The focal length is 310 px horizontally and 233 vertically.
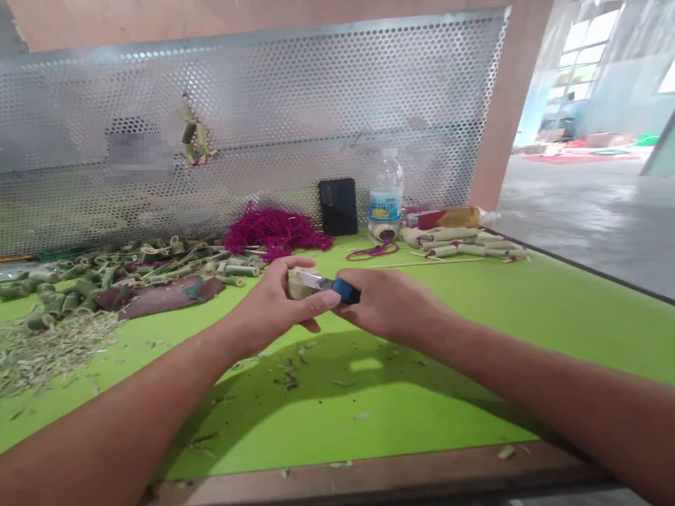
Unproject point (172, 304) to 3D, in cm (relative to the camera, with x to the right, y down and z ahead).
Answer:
(-26.5, 11.1, 45.4)

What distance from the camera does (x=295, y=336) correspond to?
387 mm

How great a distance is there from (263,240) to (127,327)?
13.03 inches

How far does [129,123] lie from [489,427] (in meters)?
1.46

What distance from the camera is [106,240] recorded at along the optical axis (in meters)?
0.67

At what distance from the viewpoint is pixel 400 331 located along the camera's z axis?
0.930 ft

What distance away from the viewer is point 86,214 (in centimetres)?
82.7

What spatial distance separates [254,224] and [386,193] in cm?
29.3

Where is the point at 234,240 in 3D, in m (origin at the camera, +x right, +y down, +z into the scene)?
(-0.218, -0.035, 0.619)

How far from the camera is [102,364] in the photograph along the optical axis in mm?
324

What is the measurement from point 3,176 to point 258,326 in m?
1.75

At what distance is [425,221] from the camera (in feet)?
2.40

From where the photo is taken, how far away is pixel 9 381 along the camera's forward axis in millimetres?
288

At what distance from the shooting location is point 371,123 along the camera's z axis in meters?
0.68

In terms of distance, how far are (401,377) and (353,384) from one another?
49mm

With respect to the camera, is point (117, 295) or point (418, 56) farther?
point (418, 56)

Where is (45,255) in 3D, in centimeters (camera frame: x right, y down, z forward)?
(-72.2, 0.8, 62.6)

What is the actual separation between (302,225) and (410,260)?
9.22 inches

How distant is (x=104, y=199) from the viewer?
36.85 inches
